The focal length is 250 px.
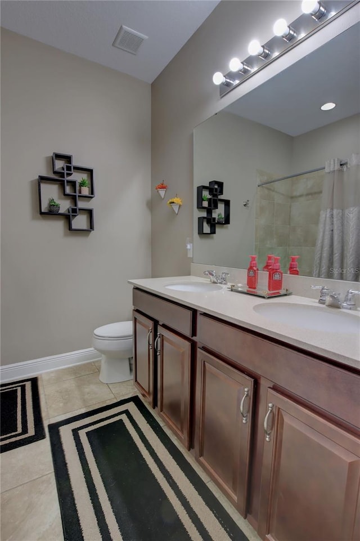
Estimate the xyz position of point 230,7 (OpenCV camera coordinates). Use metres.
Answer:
(0.33, -1.71, 1.65)

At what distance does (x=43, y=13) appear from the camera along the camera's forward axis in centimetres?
182

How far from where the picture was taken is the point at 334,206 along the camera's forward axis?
3.86ft

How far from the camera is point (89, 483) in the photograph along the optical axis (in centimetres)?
121

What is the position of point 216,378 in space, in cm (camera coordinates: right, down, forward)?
(15, 46, 107)

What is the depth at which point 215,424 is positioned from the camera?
1.09 metres

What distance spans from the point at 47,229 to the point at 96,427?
62.8 inches

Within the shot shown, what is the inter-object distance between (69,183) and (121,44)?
47.3 inches

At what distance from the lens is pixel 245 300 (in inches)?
48.4

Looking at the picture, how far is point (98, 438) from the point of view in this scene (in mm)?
1486

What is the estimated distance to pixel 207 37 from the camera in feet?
6.13

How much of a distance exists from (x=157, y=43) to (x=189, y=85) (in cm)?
43

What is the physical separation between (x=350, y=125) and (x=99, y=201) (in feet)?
6.57

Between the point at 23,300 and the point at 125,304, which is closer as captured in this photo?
the point at 23,300

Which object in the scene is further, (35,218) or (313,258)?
(35,218)

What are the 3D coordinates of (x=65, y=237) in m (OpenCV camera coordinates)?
(-1.03, -0.29, 2.29)

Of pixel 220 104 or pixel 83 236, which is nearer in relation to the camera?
pixel 220 104

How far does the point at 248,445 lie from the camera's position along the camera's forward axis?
3.00 feet

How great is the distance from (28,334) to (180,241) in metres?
1.55

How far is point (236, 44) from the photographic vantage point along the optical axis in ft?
5.32

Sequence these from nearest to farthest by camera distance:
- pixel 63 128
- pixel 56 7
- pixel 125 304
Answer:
pixel 56 7
pixel 63 128
pixel 125 304

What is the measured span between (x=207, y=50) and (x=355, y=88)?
4.23ft

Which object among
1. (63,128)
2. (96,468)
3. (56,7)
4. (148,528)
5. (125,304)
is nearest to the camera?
(148,528)
